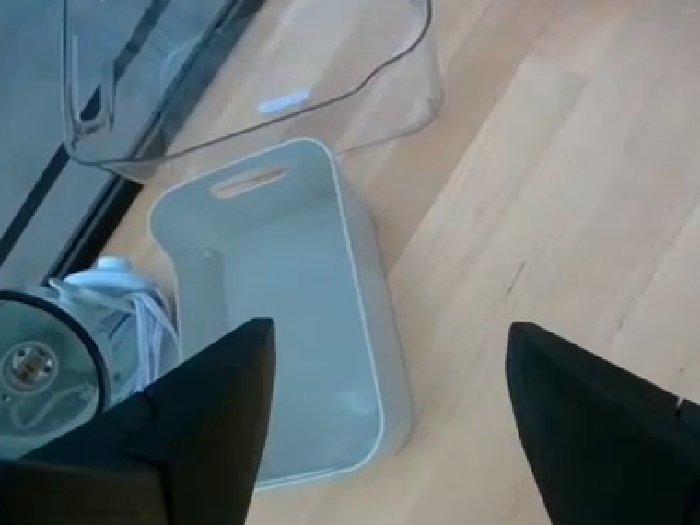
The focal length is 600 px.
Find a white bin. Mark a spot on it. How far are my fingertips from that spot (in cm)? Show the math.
Where the fingertips would meet: pixel (388, 345), depth ≈ 11.0 cm
White bin: pixel (264, 234), depth ≈ 44.9 cm
Ahead = object depth − fingertip depth = 44.9 − 11.0 = 33.9 cm
Right of the fingertips ≈ -6.2 cm
Down from the fingertips ≈ -2.4 cm
Distance = √(ahead² + right² + down²) = √(33.9² + (-6.2)² + (-2.4)²) = 34.5 cm
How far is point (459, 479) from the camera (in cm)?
35.1
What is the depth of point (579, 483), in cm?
7.9
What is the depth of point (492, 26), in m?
0.431
